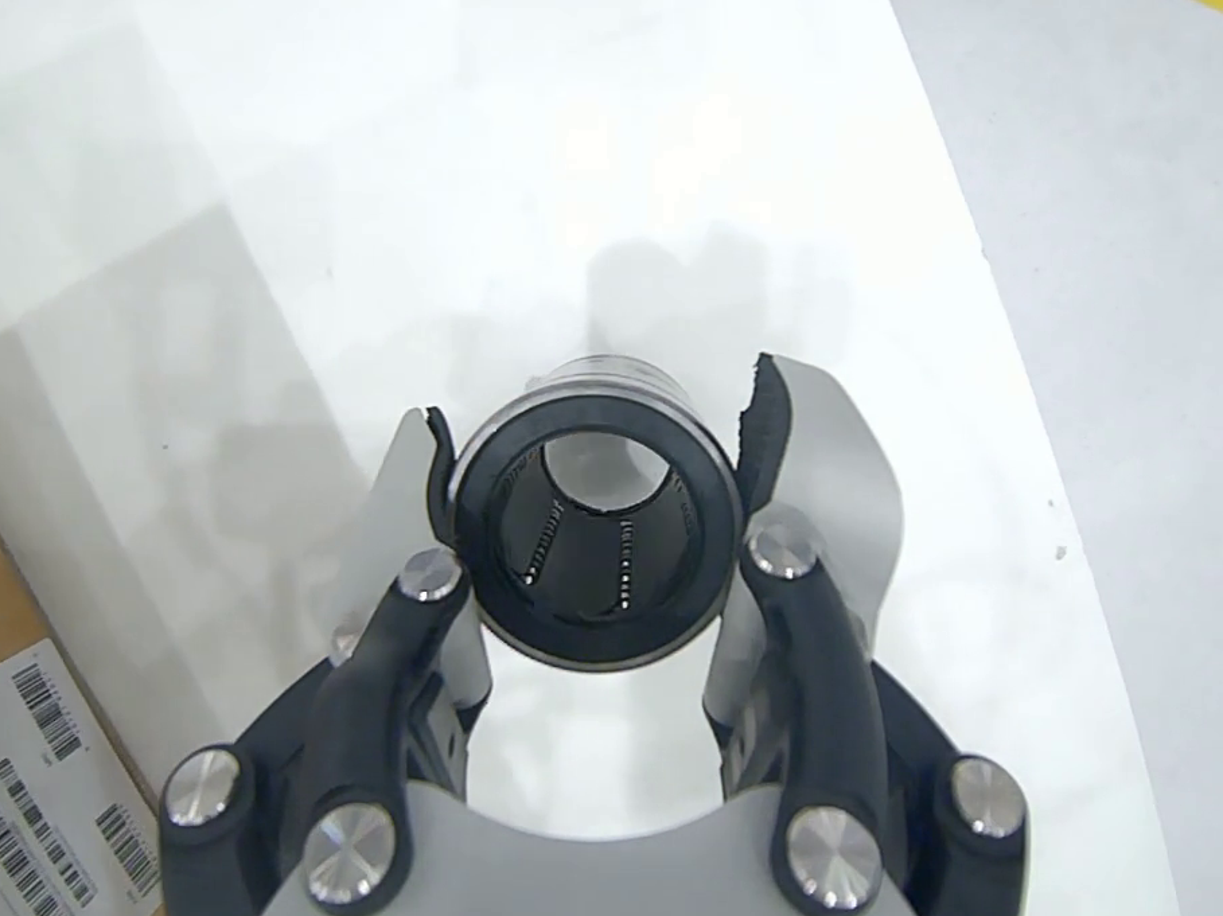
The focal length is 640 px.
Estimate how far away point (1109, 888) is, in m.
0.198
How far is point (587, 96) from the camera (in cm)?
17.0
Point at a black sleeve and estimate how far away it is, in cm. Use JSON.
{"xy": [591, 548], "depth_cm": 12.5}
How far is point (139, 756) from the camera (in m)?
0.224
